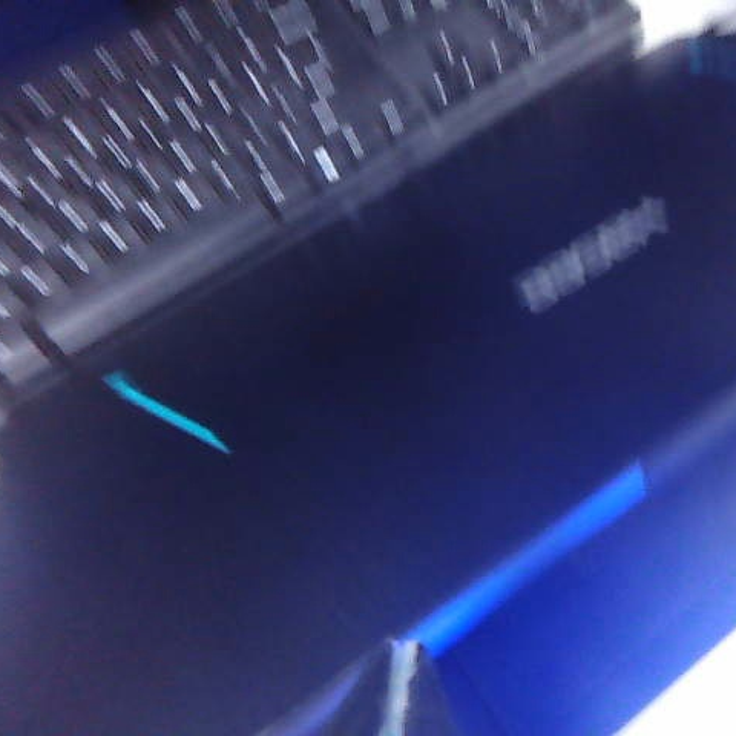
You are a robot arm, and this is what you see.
in-plane offset from the gripper axis to the separate keyboard located at (x=197, y=154) ... 124 mm to the left, 7 mm up
forward reach from fingertips to the separate keyboard located at (x=197, y=154) ... 278 mm
